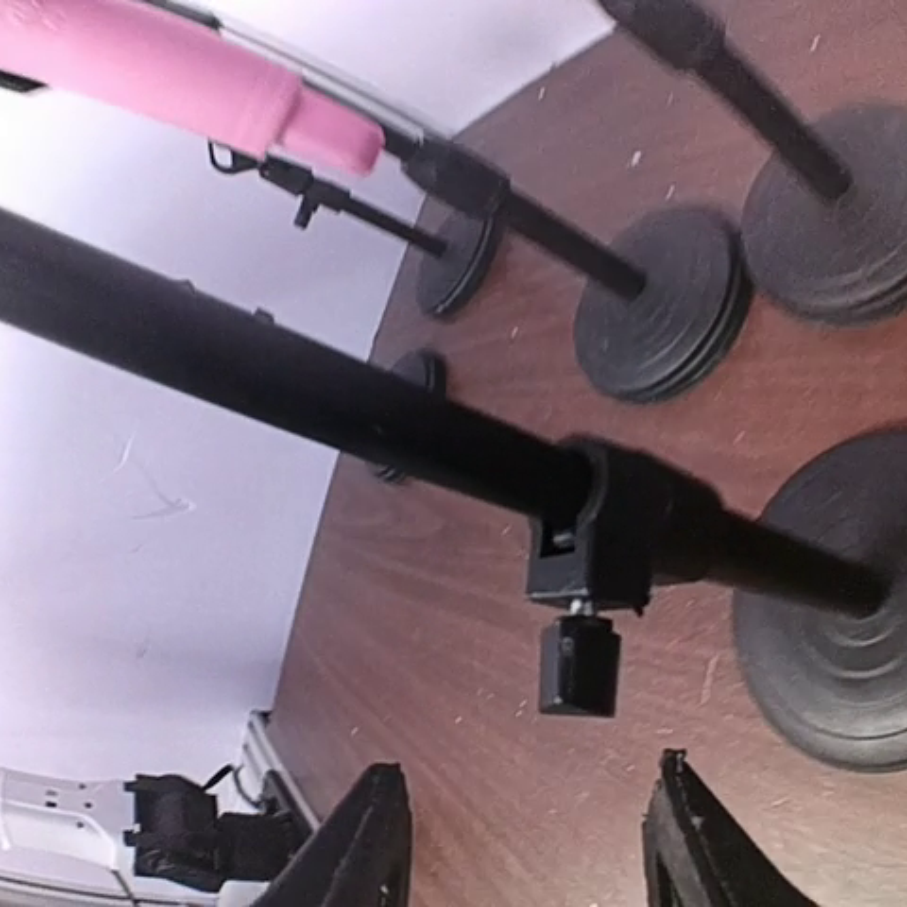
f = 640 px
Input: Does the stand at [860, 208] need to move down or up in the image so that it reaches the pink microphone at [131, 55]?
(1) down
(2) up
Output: 2
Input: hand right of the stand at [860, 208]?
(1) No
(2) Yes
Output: 1
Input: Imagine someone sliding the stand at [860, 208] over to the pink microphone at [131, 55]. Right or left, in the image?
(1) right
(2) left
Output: 2
